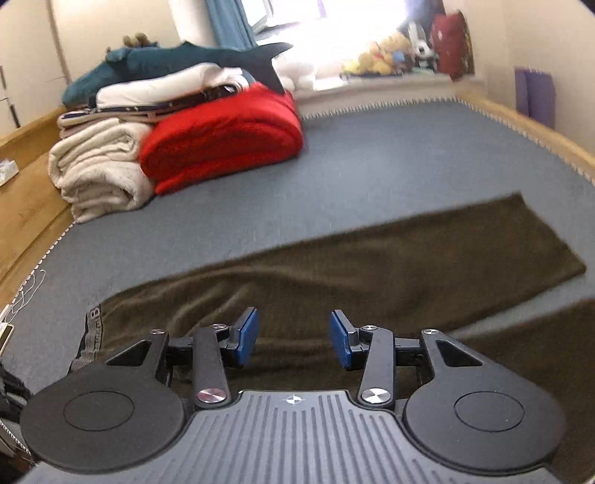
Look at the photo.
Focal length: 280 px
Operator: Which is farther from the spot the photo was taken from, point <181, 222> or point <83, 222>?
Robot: point <83, 222>
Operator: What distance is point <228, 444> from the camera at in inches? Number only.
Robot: 1.7
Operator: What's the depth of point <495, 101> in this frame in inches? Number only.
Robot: 41.6
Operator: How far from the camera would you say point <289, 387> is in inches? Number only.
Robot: 12.0
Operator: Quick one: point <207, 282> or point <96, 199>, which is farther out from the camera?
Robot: point <96, 199>
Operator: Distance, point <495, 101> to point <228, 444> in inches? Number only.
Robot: 68.1
